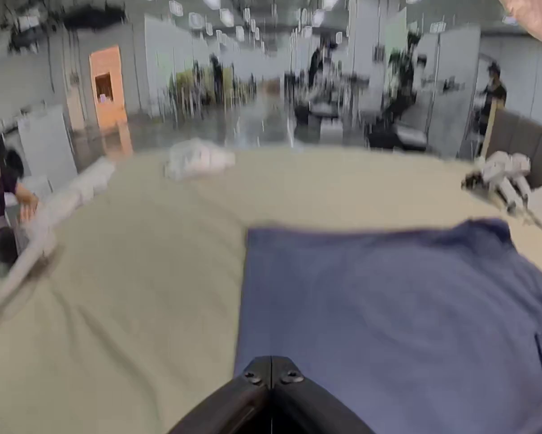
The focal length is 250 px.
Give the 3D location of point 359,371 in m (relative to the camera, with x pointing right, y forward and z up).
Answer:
(0.105, 0.247, -0.178)

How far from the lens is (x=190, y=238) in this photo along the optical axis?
475 millimetres

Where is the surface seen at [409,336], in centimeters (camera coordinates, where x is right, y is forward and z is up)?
(18.9, 28.5, -15.7)

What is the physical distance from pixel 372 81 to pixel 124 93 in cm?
617.2

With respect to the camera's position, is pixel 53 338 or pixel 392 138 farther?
pixel 392 138

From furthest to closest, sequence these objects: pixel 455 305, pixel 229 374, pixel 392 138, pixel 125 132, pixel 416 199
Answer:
pixel 125 132 → pixel 392 138 → pixel 416 199 → pixel 455 305 → pixel 229 374

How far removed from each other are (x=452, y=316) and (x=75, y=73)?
823.4cm

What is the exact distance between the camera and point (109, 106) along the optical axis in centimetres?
575.6

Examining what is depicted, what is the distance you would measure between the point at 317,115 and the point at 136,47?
5.188 m

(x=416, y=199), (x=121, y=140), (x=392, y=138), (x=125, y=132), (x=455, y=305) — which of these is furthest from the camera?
(x=125, y=132)

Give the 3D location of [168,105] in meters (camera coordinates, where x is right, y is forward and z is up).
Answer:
(-2.637, 5.946, 2.974)

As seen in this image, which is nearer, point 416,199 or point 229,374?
point 229,374

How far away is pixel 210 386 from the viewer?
231mm

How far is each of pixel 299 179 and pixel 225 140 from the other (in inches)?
111.97

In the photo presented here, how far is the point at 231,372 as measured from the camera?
0.248 m

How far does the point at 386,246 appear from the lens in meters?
0.461

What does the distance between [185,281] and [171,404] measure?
0.195 metres

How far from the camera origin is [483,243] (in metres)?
0.434

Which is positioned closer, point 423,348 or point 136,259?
point 423,348

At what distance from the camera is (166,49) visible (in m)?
5.561

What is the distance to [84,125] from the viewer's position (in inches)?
220.42

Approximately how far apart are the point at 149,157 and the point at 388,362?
110.2 cm

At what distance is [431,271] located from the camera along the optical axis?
39.6 cm
